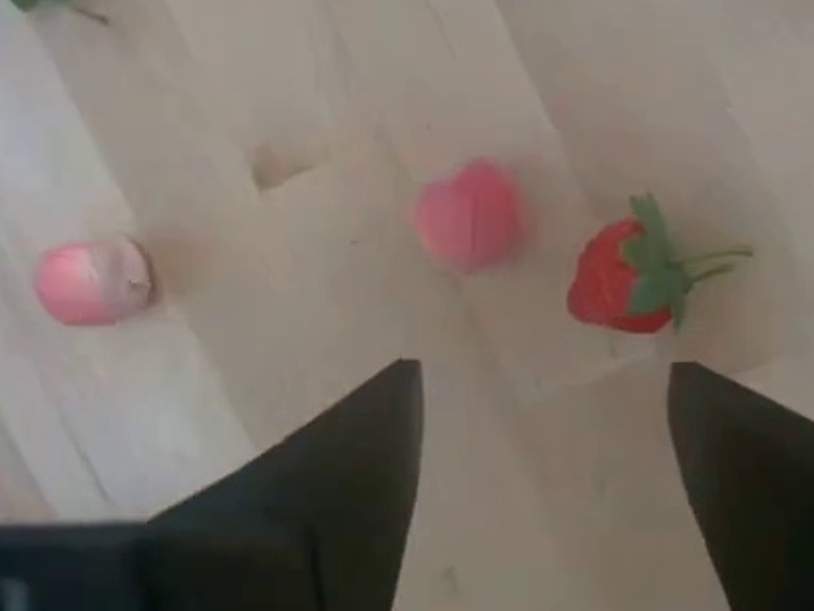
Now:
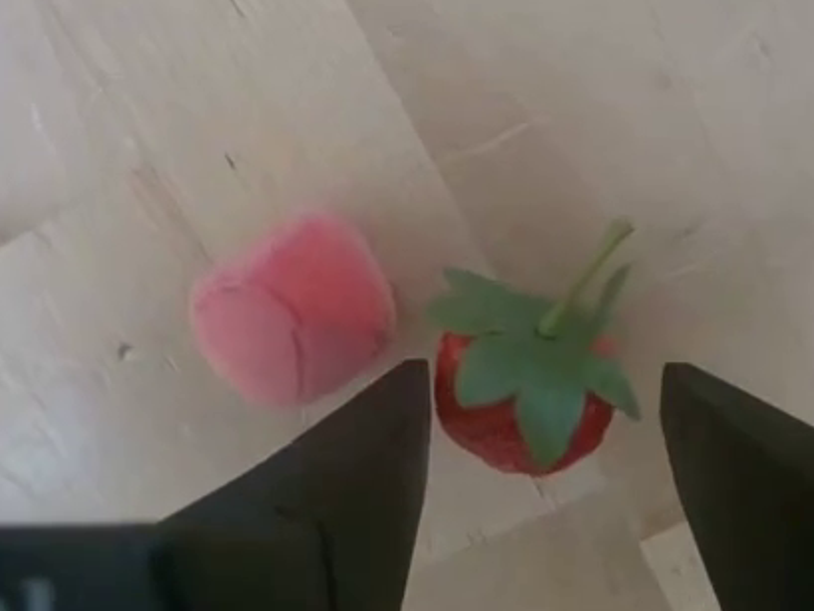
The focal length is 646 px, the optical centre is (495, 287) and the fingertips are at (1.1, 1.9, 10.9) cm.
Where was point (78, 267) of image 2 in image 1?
[336, 190]
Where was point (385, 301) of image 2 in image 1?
[523, 210]
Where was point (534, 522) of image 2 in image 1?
[606, 376]
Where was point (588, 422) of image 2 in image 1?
[656, 316]
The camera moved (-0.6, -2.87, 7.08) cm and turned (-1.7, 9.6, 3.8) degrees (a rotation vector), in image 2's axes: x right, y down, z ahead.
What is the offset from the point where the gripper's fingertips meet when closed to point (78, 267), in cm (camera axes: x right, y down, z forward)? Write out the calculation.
In image 1: (336, 190)
Lens distortion: small
Without the rotation = (336, 190) rotated by (1.7, -9.6, -3.8) degrees = (207, 179)
Disparity in x = 207 - 78 = 129 px
Pixels from centre = 207 - 495 = -288 px
Depth = (focal length * move right - pixels from centre * move ahead) / disparity = (646 * (-0.6) - (-288) * 7.08) / 129 = (-387.6 - (-2039.04)) / 129 = 1651.44 / 129 = 12.8 cm
Right of the camera = (x - centre x) * depth / focal length = (78 - 495) * 12.8 / 646 = -8.3 cm
Down from the camera = (y - centre y) * depth / focal length = (267 - 287) * 12.8 / 646 = -0.4 cm
From the fingertips = (right, down, depth) - fingertips = (-8.3, -0.4, 12.8) - (1.1, 1.9, 10.9) = (-9.4, -2.3, 1.9) cm
Would closing now pinch that exact spot? no
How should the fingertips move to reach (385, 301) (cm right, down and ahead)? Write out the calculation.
In image 1: (523, 210)
Lens distortion: small
Without the rotation = (523, 210) rotated by (1.7, -9.6, -3.8) degrees = (408, 192)
Disparity in y = 192 - 301 = -109 px
Pixels from centre = 192 - 287 = -95 px
Depth = (focal length * move down - pixels from centre * move ahead) / disparity = (646 * (-2.87) - (-95) * 7.08) / (-109) = (-1854.02 - (-672.6)) / (-109) = -1181.42 / (-109) = 10.8 cm
Right of the camera = (x - centre x) * depth / focal length = (385 - 495) * 10.8 / 646 = -1.8 cm
Down from the camera = (y - centre y) * depth / focal length = (301 - 287) * 10.8 / 646 = 0.2 cm
From the fingertips = (right, down, depth) - fingertips = (-1.8, 0.2, 10.8) - (1.1, 1.9, 10.9) = (-2.9, -1.7, -0.1) cm
Would closing now pinch that exact spot? maybe
